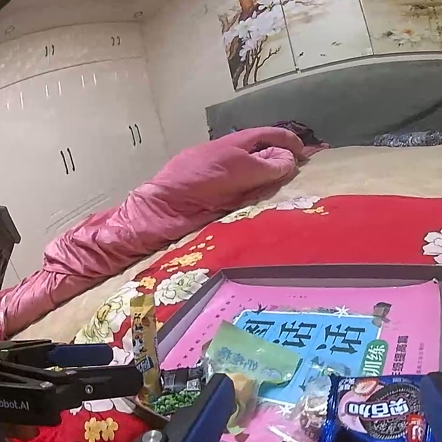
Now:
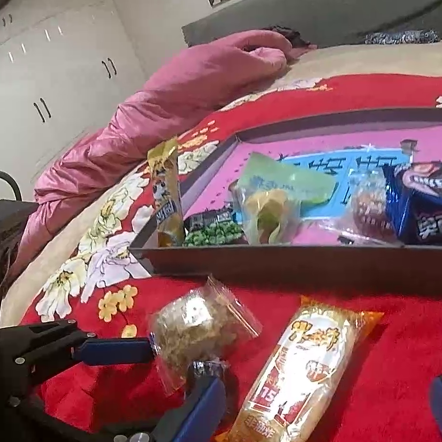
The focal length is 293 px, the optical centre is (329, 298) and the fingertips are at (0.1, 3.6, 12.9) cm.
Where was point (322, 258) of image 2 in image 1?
out of view
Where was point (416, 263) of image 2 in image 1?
out of view
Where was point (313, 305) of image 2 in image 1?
out of view
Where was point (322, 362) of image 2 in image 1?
out of view
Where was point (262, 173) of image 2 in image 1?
[230, 344]
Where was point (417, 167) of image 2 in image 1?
[360, 385]
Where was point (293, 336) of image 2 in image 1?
out of view
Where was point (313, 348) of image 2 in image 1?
out of view
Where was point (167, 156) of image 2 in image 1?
[145, 312]
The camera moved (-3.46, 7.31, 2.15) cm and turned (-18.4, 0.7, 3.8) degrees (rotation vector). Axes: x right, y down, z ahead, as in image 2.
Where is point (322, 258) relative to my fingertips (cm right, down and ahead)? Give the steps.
Same point in image 1: out of view, so can't triangulate
Depth ≈ 16.3 cm
Right of the camera = (x - centre x) × depth / focal length = (322 - 329) × 16.3 / 293 = -0.4 cm
Down from the camera = (y - centre y) × depth / focal length = (258 - 298) × 16.3 / 293 = -2.2 cm
Offset = (right, down, depth) - fingertips = (-0.4, -2.2, 16.3) - (0.1, 3.6, 12.9) = (-0.5, -5.8, 3.4) cm
Between the fingers? no
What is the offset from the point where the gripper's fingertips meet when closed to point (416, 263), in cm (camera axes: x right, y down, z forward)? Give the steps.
Same point in image 1: out of view, so can't triangulate
Depth ≈ 14.8 cm
Right of the camera ≈ 4.6 cm
Down from the camera ≈ -1.9 cm
Offset = (right, down, depth) - fingertips = (4.6, -1.9, 14.8) - (0.1, 3.6, 12.9) = (4.5, -5.5, 1.9) cm
Between the fingers? no
